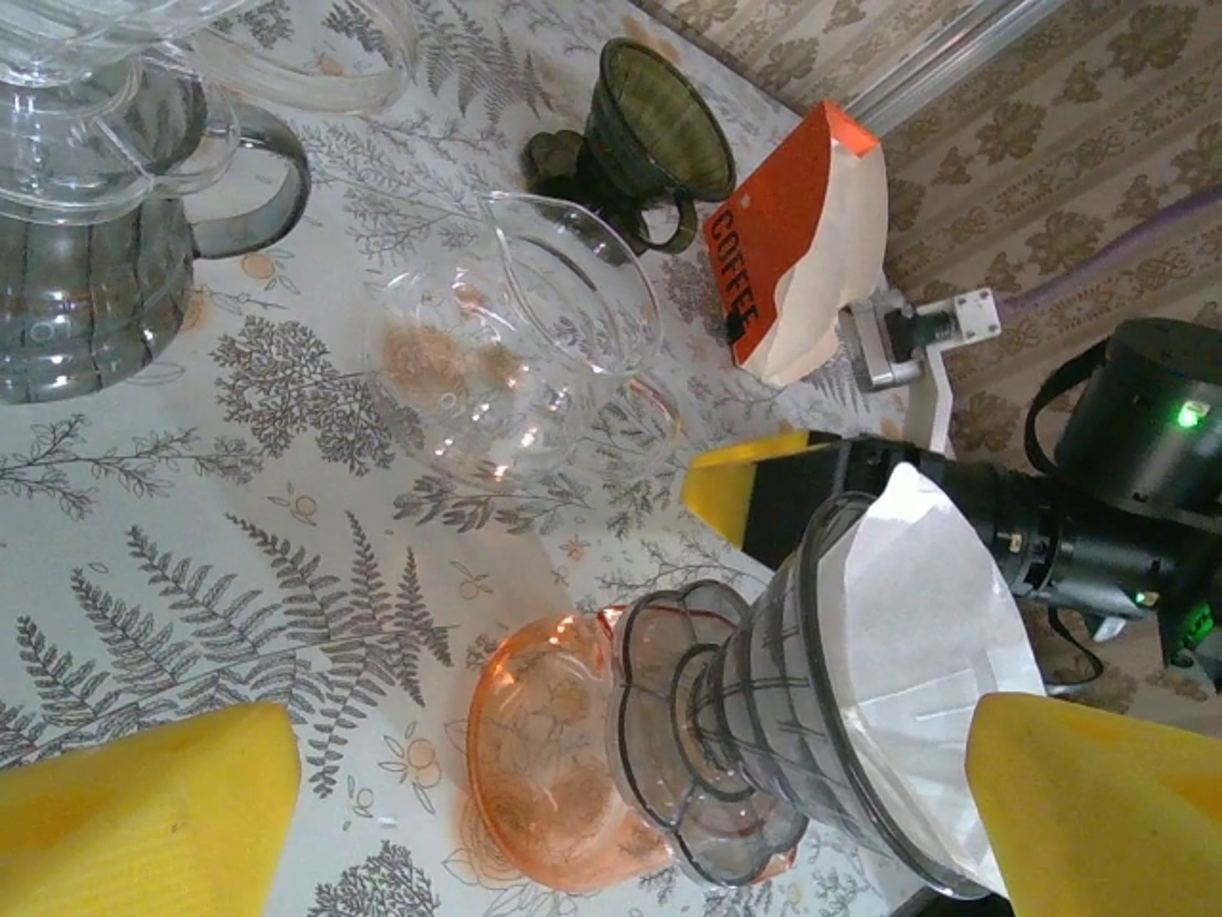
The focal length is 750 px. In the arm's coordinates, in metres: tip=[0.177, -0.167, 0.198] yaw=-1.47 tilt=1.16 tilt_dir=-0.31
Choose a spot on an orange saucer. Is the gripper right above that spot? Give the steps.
Orange saucer: at (533, 746)
Going straight down, the gripper lands at: (192, 832)
Gap right in the image ≈ 0.117 m
Gap up in the image ≈ 0.037 m
Image right, in the arm's axes = (cos(yaw), sin(yaw)) = (cos(-1.47), sin(-1.47)) = (0.101, -0.995)
Image up, in the arm's axes = (-sin(yaw), cos(yaw)) = (0.995, 0.101)
Move = gap right · image right + gap up · image up = 0.117 · (0.101, -0.995) + 0.037 · (0.995, 0.101) = (0.049, -0.113) m
Goal = tip + move = (0.177, -0.167) + (0.049, -0.113) = (0.226, -0.280) m
Distance to move = √(0.049² + (-0.113)²) = 0.123 m
Lined up (within 0.02 m)? 0.123 ≥ 0.02, so no
